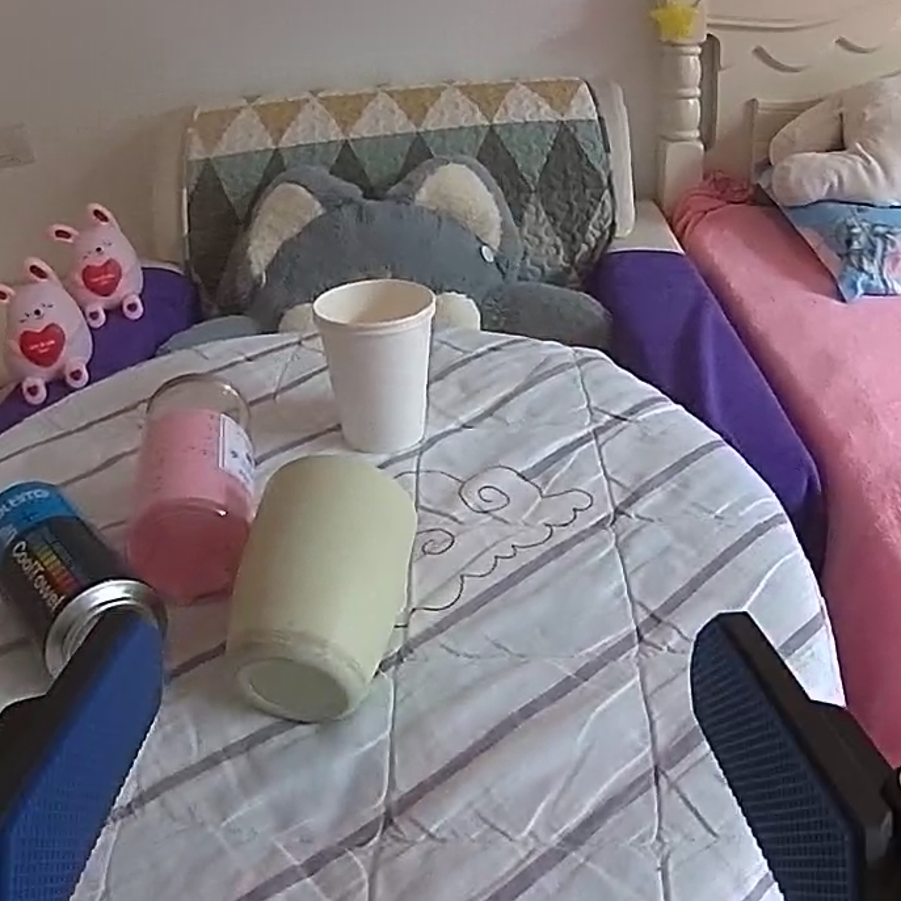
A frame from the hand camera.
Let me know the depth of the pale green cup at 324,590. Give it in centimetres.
32.9 cm
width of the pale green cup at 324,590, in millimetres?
76 mm
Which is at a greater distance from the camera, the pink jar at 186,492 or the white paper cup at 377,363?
the white paper cup
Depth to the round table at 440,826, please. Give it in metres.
0.284 m
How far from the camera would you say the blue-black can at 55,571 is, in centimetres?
33.8 cm
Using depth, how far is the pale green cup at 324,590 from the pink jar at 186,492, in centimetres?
10.0 cm
